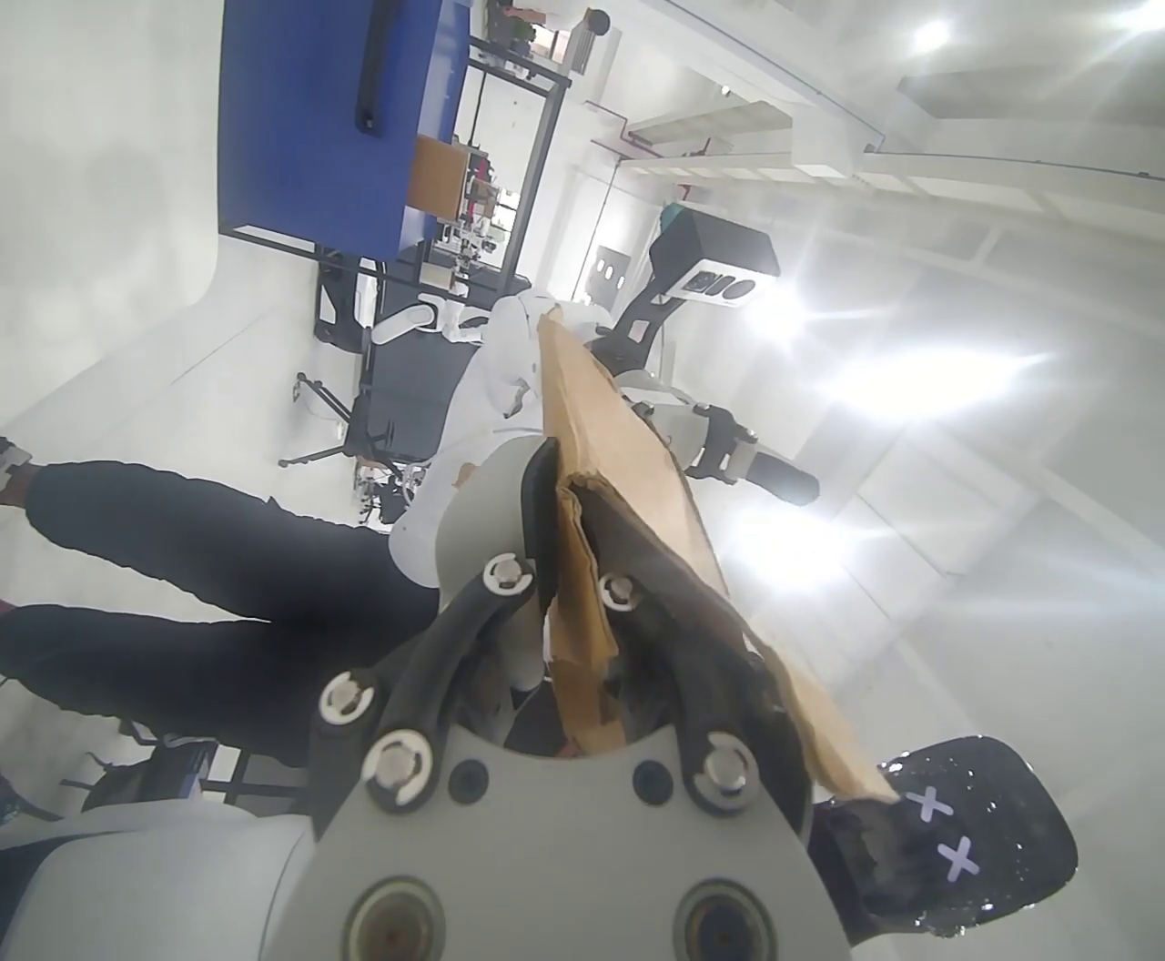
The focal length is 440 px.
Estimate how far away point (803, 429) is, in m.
5.653
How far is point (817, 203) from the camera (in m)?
5.596
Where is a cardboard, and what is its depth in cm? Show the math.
Pixel: (439, 165)
Edges: (432, 214), (444, 143)
Span in the image = sqrt((444 - 432)^2 + (214 - 143)^2) = 72 px
Actual span ≈ 8.5 cm
Depth = focal length * actual span / span in the image = 440 * 8.5 / 72 = 51.9 cm
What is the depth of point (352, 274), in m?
2.713
